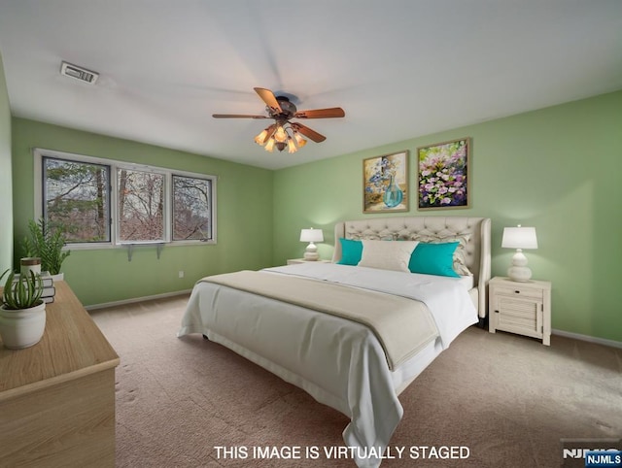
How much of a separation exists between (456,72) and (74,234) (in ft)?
15.8

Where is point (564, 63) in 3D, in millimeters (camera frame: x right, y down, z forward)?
(2054, -1384, 2121)

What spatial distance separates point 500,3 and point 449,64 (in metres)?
0.57

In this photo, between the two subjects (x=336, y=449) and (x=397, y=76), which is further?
(x=397, y=76)

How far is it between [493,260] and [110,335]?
4.48 m

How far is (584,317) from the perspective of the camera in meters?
2.70

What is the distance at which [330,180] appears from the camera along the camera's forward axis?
4.80 m

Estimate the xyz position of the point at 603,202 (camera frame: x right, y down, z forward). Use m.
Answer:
(2.88, -0.31, 2.58)

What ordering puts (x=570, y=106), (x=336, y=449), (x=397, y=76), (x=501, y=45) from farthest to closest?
(x=570, y=106)
(x=397, y=76)
(x=501, y=45)
(x=336, y=449)

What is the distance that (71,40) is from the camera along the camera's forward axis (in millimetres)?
1858

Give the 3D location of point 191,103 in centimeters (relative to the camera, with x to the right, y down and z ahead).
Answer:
(-125, -137, 275)

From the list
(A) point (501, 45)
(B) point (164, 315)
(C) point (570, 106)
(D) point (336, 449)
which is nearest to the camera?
(D) point (336, 449)

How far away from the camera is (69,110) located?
2.93m

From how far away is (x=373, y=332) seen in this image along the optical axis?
1480mm

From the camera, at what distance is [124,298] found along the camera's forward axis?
12.8 ft

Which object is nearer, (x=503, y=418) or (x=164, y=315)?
(x=503, y=418)

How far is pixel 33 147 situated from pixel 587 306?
21.4 ft

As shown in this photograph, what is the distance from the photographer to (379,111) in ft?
9.66

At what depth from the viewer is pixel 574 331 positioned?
275cm

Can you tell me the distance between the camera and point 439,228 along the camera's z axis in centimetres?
344

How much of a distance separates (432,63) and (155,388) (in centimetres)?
331

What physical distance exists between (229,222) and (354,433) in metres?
4.33

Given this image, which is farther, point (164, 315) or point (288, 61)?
point (164, 315)
